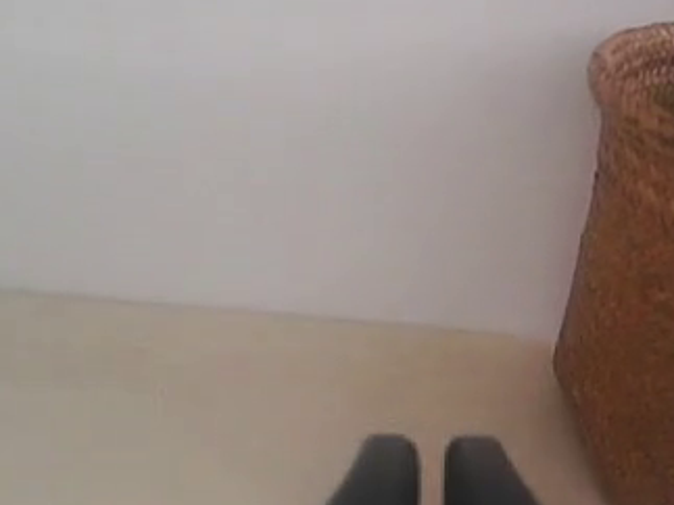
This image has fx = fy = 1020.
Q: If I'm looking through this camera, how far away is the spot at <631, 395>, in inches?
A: 21 in
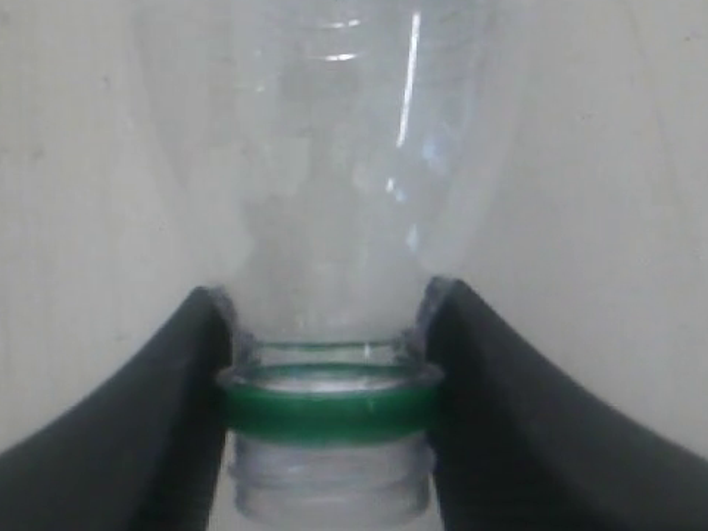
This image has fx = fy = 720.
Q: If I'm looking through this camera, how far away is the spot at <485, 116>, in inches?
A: 6 in
